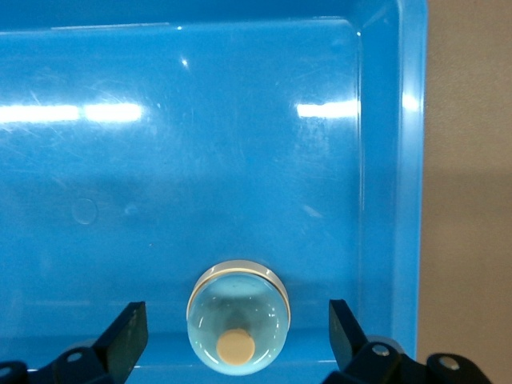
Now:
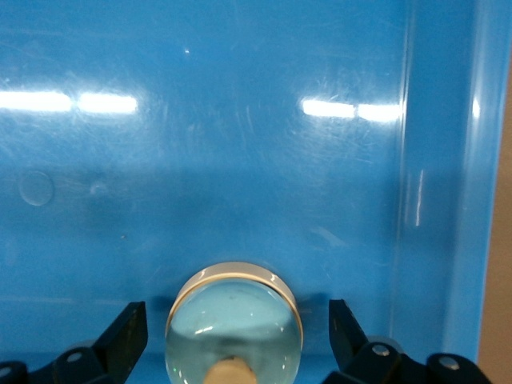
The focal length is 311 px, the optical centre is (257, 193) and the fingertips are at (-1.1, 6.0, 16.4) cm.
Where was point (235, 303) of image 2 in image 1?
[237, 290]
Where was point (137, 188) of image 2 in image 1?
[159, 206]
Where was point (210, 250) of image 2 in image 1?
[218, 251]
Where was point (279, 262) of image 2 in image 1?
[271, 257]
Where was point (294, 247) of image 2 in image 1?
[283, 246]
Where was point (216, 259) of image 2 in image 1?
[222, 258]
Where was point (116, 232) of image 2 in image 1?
[145, 241]
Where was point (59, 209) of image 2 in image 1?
[101, 225]
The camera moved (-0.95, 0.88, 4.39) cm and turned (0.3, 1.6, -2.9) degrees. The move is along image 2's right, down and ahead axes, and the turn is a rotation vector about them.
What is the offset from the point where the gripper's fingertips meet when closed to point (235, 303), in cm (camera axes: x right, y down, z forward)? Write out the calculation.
In image 1: (237, 290)
Lens distortion: small
Corrected for the turn = (237, 290) rotated by (-0.3, -1.6, 2.9) degrees = (223, 291)
Shift in x = 223 − 235 = -12 px
Pixels from centre = 223 − 257 = -34 px
Depth = (focal length × move right − pixels from centre × move ahead) ÷ shift = (311 × (-0.95) − (-34) × 4.39) ÷ (-12) = (-295.45 − (-149.26)) ÷ (-12) = -146.19 ÷ (-12) = 12.2 cm
Right of the camera = (x − centre x) × depth ÷ focal length = (235 − 257) × 12.2 ÷ 311 = -0.9 cm
Down from the camera = (y − centre y) × depth ÷ focal length = (303 − 193) × 12.2 ÷ 311 = 4.3 cm
Offset = (right, down, depth) − fingertips = (-0.9, 4.3, 12.2) − (-1.1, 6.0, 16.4) = (0.2, -1.7, -4.2) cm
Would closing now pinch that exact spot? no
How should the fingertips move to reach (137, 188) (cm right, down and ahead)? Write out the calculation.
In image 1: (159, 206)
Lens distortion: small
Corrected for the turn = (159, 206) rotated by (-0.3, -1.6, 2.9) degrees = (149, 203)
Shift in y = 203 − 188 = 15 px
Pixels from centre = 203 − 193 = 10 px
Depth = (focal length × move down − pixels from centre × move ahead) ÷ shift = (311 × 0.88 − 10 × 4.39) ÷ 15 = (273.68 − 43.9) ÷ 15 = 229.78 ÷ 15 = 15.3 cm
Right of the camera = (x − centre x) × depth ÷ focal length = (137 − 257) × 15.3 ÷ 311 = -5.9 cm
Down from the camera = (y − centre y) × depth ÷ focal length = (188 − 193) × 15.3 ÷ 311 = -0.2 cm
Offset = (right, down, depth) − fingertips = (-5.9, -0.2, 15.3) − (-1.1, 6.0, 16.4) = (-4.8, -6.2, -1.1) cm
Would closing now pinch that exact spot? no
